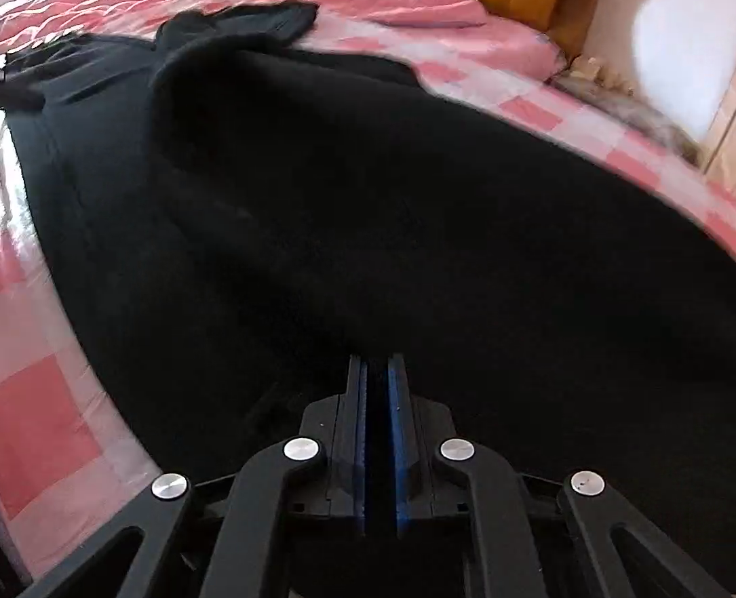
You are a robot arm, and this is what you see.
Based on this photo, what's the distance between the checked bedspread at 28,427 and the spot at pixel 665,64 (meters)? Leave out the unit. 1.921
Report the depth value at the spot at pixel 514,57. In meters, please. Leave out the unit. 1.020
